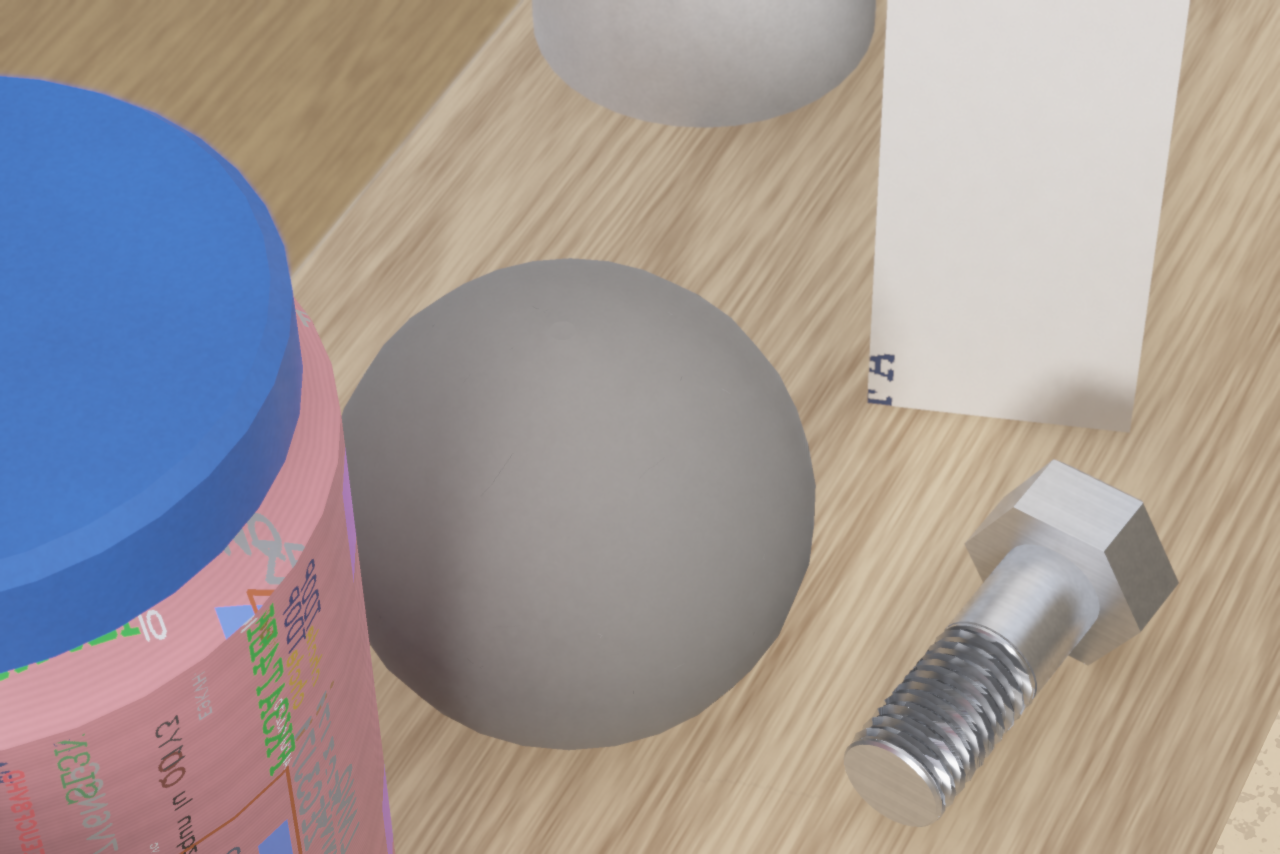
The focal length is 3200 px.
Measured from the camera, the ball near 575,503 is 40.3 cm away.
Between the spot at 606,41 and the bolt near 1013,635, the object deeper in the scene is the spot at 606,41.
The ball near 575,503 and the bolt near 1013,635 are 7.1 cm apart.
Between the spot at 246,389 and the spot at 808,9, the more distant from the lens is the spot at 808,9.
In the depth comparison of the spot at 438,506 and the spot at 37,64, the closer one is the spot at 438,506.
The camera's distance to the spot at 497,20 comes out to 170.4 cm.
Relative to the camera, the spot at 160,108 sits at a depth of 165.9 cm.
